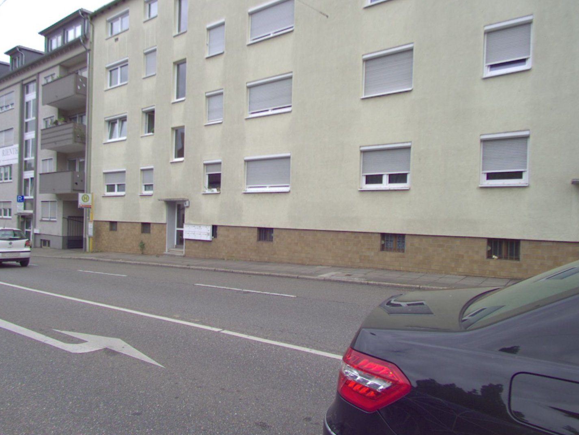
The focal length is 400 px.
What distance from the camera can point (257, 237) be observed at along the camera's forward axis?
1582 centimetres

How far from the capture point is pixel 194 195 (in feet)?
58.0

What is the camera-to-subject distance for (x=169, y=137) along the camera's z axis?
18660mm

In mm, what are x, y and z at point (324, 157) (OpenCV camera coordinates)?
(1207, -2000, 14123)

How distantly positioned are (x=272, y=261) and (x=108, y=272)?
5.87m

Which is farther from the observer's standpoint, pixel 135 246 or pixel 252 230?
pixel 135 246

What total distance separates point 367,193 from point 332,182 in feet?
4.29

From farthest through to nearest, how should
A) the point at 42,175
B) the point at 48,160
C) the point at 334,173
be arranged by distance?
1. the point at 48,160
2. the point at 42,175
3. the point at 334,173

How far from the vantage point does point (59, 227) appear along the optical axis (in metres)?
24.5

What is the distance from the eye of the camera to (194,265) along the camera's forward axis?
50.2ft

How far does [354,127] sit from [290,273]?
5.13 m

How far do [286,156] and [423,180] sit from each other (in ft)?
16.3

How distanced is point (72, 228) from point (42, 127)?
7385 millimetres

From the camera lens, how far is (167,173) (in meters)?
18.7

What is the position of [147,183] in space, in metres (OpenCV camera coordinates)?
(-7.13, -1.66, 19.77)

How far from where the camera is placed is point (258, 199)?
15728 millimetres

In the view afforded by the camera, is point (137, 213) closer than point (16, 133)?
Yes

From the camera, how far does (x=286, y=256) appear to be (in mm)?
15019

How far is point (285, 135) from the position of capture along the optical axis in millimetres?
15052

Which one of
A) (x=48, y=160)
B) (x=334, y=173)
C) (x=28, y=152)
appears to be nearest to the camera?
(x=334, y=173)

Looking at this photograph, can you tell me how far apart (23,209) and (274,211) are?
60.7ft

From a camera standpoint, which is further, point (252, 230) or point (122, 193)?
point (122, 193)

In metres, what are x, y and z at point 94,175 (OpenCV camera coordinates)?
(-11.24, -2.35, 22.28)
